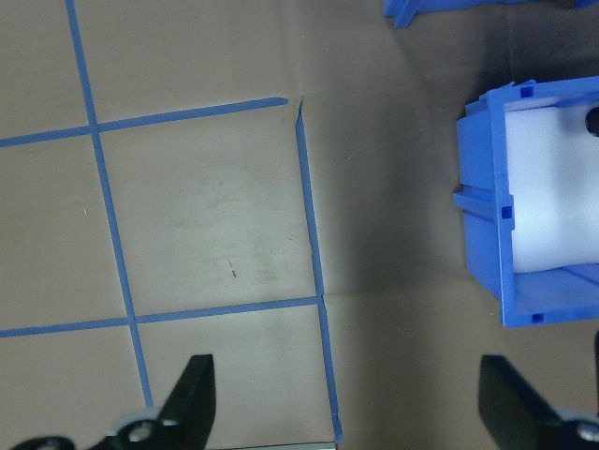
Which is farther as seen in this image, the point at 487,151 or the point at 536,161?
the point at 536,161

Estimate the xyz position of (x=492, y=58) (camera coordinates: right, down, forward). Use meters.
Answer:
(0.206, -0.182, 0.472)

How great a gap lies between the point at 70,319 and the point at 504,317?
50.9 cm

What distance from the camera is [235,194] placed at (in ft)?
1.69

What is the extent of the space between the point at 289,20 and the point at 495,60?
0.754 ft

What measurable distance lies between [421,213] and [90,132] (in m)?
0.40

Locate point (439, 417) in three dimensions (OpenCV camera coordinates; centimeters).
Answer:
(17.1, 24.1, 54.4)

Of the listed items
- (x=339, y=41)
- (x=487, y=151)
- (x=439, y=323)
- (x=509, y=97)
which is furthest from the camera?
(x=439, y=323)

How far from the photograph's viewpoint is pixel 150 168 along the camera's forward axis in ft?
1.69

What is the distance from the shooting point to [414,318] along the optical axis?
525mm

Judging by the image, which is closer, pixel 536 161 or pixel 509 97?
pixel 509 97

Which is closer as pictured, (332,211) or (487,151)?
(487,151)

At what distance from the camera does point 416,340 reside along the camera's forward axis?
0.53 metres

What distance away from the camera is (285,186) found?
0.51 m

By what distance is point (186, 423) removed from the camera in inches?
4.44

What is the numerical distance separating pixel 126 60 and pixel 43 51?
0.10 meters

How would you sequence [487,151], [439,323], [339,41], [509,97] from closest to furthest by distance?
[509,97]
[487,151]
[339,41]
[439,323]

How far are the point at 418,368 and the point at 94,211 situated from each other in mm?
442

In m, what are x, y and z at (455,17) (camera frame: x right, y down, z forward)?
(0.164, -0.225, 0.467)

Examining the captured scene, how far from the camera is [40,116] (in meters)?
0.52

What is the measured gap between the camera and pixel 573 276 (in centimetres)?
47.1

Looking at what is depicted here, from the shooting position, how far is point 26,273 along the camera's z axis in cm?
54.9

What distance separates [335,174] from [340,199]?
0.095 feet
